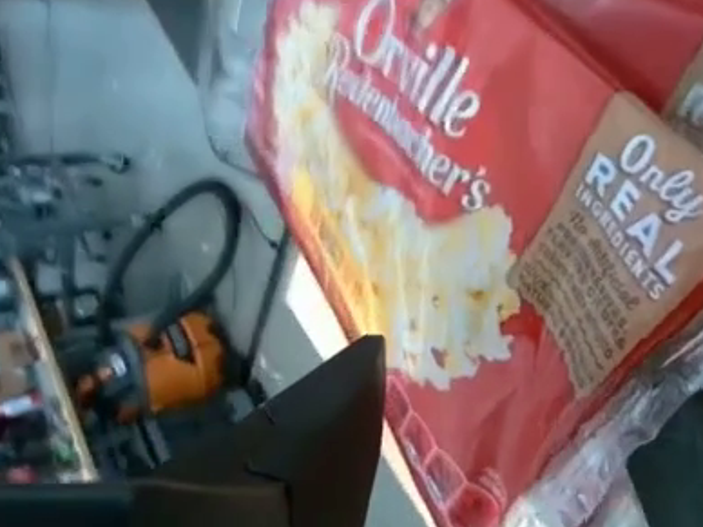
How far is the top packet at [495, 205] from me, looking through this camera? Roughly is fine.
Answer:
The top packet at [495, 205] sits about 11 cm away.
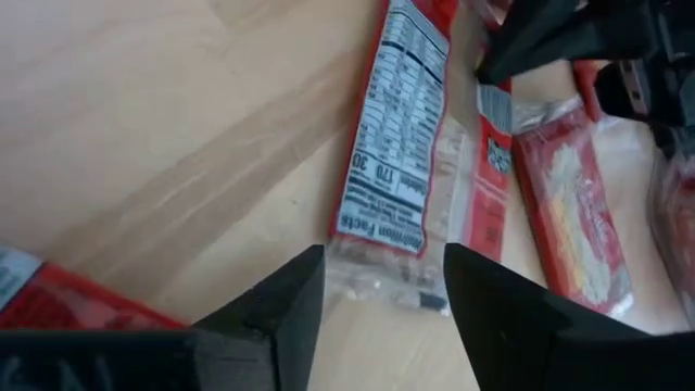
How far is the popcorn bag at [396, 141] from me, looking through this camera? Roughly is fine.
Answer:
The popcorn bag at [396, 141] sits about 15 cm away.
